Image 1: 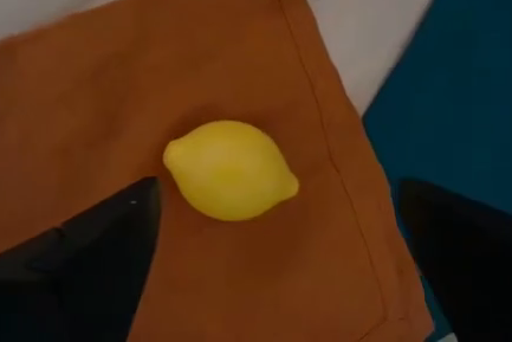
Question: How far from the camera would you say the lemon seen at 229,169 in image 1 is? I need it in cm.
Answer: 15.9

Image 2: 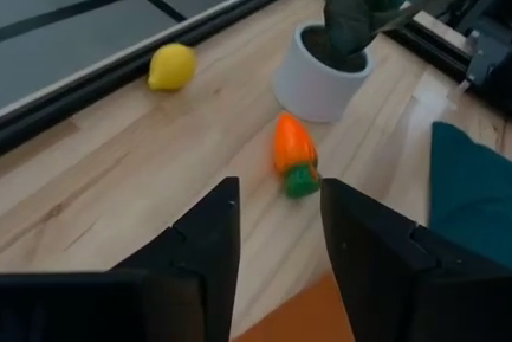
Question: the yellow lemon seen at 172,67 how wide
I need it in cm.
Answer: 4.5

